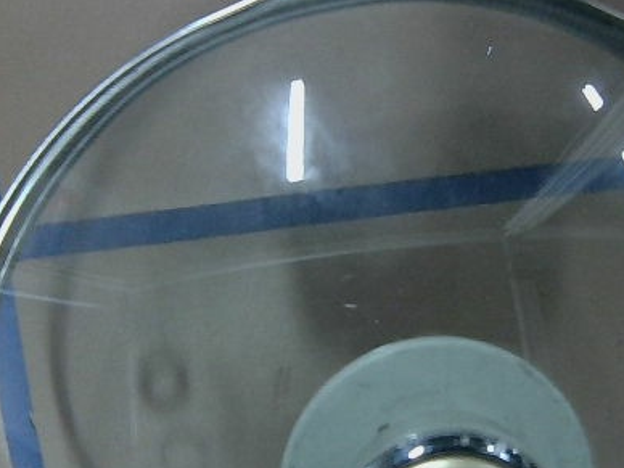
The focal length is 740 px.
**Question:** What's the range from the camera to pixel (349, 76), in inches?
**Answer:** 9 in

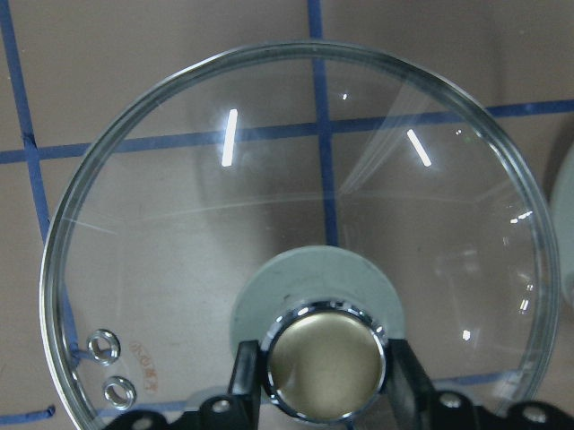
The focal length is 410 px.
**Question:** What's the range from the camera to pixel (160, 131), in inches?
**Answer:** 13 in

